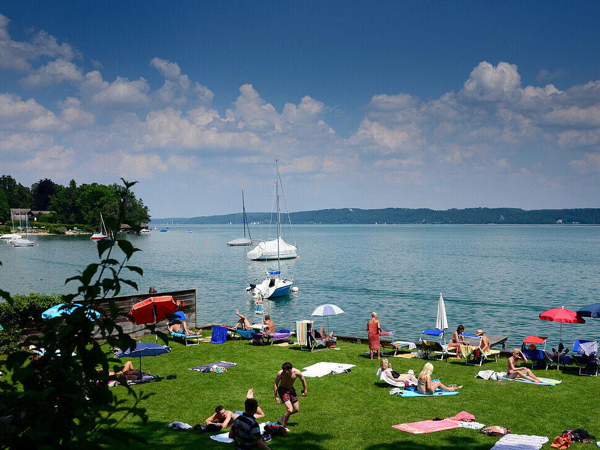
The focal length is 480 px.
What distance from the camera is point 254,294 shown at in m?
45.0

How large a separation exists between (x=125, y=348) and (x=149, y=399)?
11.5 meters

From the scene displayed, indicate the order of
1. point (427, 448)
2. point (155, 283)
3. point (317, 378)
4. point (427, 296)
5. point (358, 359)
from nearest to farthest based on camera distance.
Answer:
1. point (427, 448)
2. point (317, 378)
3. point (358, 359)
4. point (427, 296)
5. point (155, 283)

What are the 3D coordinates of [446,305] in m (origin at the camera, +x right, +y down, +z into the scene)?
(12.32, 6.81, 40.35)

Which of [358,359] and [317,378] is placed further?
[358,359]

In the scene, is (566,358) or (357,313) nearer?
(566,358)

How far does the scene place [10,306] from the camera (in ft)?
54.8

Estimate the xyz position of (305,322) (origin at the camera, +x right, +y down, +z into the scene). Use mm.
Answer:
(218, 3818, 18622)

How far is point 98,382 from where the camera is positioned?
268 cm

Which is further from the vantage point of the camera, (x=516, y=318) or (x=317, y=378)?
(x=516, y=318)

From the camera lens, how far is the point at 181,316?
253cm

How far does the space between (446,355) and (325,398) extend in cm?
693

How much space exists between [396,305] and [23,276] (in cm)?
4582

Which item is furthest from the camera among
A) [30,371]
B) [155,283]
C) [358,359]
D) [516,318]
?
[155,283]

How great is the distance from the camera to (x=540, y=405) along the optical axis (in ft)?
40.4

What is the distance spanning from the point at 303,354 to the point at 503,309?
25953mm

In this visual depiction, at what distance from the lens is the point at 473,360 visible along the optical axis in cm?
1689

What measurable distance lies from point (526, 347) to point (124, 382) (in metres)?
17.7

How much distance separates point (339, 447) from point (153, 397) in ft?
18.9

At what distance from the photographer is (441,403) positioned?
12537 mm

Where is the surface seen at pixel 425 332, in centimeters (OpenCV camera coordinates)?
(495, 424, 1888)

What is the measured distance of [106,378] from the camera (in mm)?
2734

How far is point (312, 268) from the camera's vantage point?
2871 inches
